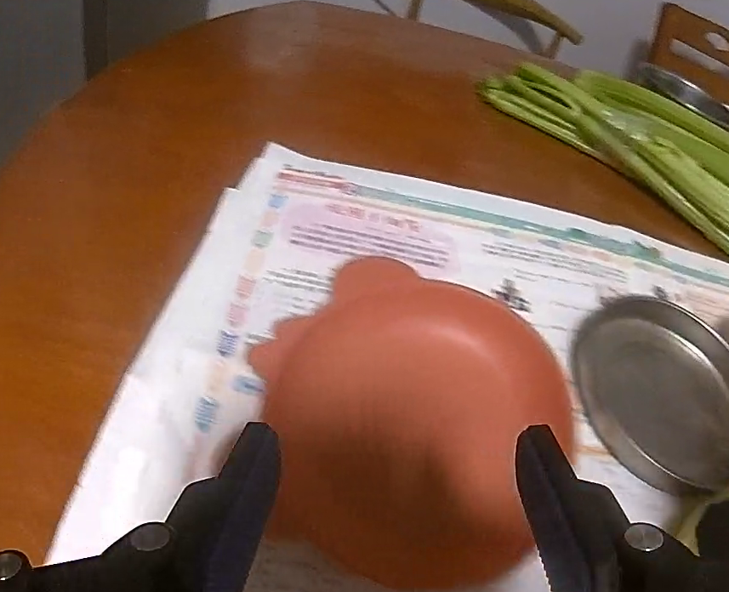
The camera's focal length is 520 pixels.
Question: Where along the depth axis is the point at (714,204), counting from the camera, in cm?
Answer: 39.7 cm or so.

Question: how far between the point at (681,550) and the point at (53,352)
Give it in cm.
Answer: Roughly 25.8 cm in a straight line.

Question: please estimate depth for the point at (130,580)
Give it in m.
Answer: That's 0.067 m.

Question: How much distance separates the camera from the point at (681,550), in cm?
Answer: Looks like 6.5 cm.

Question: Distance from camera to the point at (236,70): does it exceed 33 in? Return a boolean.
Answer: false

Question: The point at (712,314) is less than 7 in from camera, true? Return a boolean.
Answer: false

